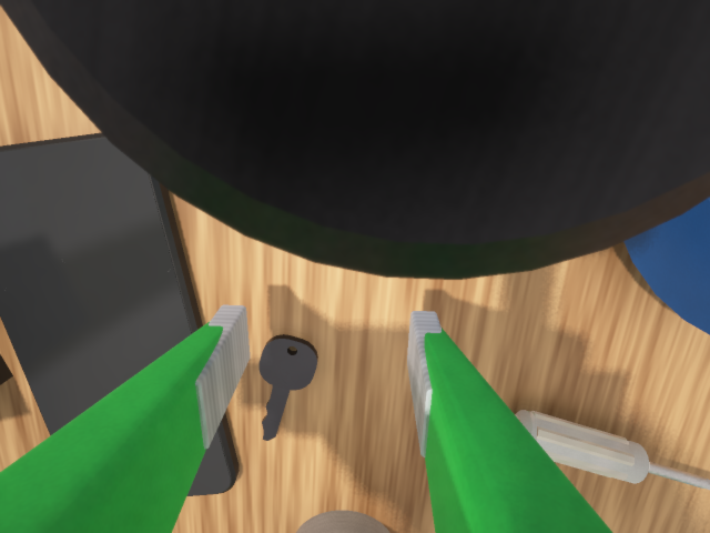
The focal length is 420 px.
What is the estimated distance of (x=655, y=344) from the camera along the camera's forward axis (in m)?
0.165

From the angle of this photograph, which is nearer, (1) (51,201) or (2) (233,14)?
(2) (233,14)

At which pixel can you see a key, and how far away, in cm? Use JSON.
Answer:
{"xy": [284, 375], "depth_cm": 16.9}

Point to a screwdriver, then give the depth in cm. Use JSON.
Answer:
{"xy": [598, 451], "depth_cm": 16.3}

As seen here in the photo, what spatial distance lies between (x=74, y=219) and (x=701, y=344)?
237mm

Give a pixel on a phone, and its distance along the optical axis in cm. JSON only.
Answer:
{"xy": [93, 280], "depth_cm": 15.3}

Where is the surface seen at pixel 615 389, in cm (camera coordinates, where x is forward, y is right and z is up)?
(17.2, 10.6, -5.0)

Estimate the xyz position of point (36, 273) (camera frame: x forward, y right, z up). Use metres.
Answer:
(0.152, -0.115, -0.003)

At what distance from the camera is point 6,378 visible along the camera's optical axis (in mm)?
173

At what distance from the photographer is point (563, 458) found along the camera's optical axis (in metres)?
0.163

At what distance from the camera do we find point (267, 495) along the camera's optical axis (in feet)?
0.635

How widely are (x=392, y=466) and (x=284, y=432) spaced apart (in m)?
0.050

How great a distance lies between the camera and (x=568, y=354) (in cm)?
16.8

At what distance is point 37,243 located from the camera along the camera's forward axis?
149 mm

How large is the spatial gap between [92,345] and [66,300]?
0.065ft

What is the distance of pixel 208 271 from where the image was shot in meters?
0.160

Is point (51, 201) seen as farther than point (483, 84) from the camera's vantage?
Yes

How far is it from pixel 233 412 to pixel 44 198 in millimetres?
107

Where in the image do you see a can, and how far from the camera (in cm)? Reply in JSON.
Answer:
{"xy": [401, 119], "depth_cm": 2.6}

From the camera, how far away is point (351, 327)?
166 mm

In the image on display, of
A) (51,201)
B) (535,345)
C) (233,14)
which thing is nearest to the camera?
(233,14)
